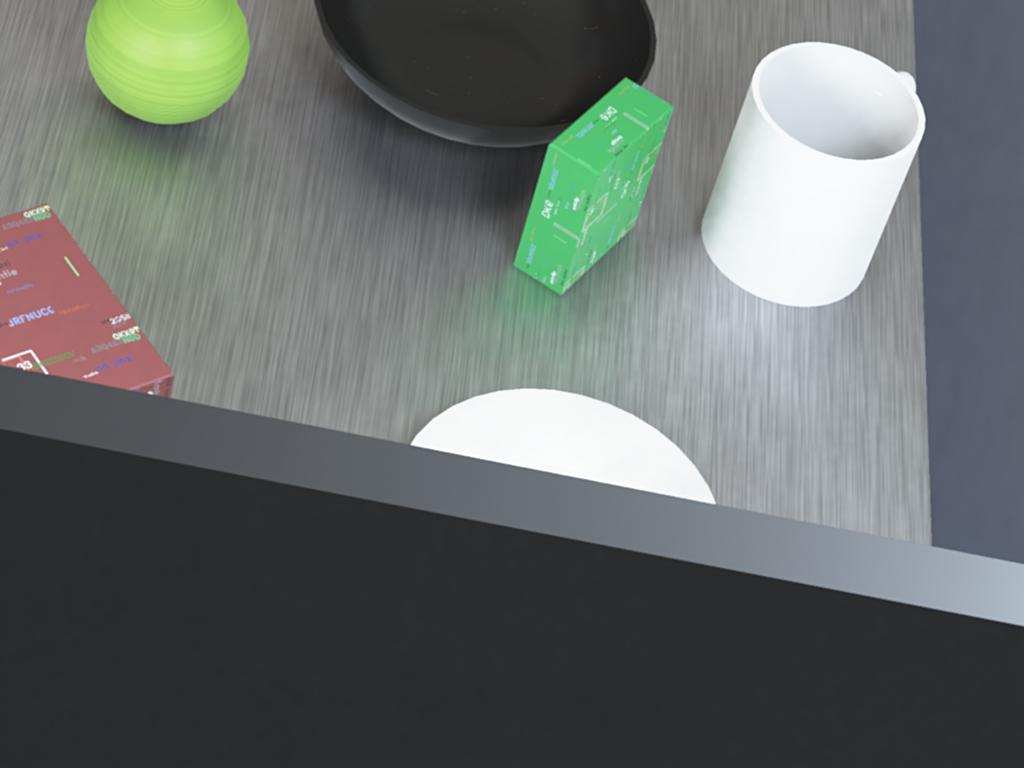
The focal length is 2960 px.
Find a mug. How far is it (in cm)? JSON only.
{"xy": [801, 195], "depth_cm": 142.8}
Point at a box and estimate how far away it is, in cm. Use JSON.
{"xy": [592, 185], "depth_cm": 139.7}
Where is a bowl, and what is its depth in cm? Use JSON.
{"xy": [490, 61], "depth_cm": 155.3}
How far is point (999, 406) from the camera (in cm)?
228.0
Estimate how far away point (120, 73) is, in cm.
143.0
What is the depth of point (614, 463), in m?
1.37
